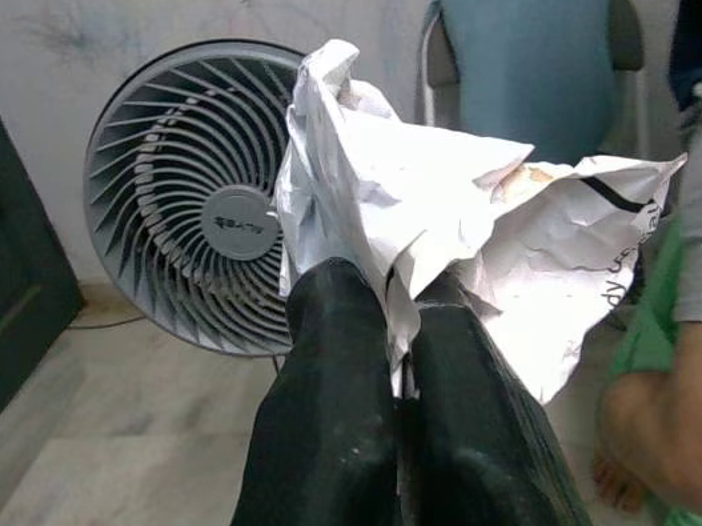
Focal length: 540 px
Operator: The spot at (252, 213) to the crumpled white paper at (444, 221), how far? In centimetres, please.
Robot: 36.0 cm.
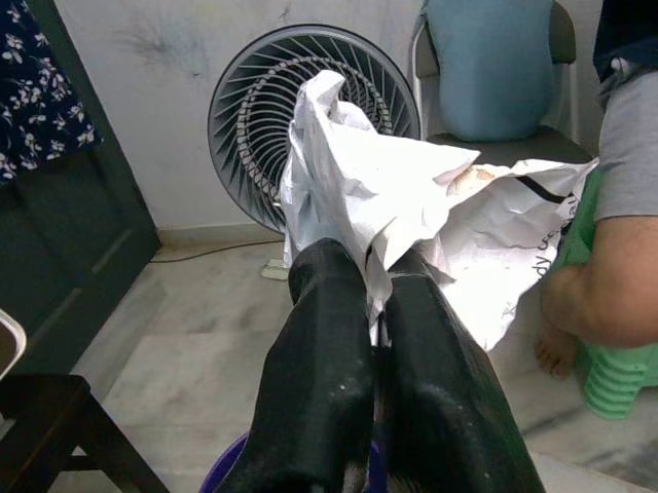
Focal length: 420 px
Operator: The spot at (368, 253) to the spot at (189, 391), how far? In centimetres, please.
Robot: 109.4 cm.
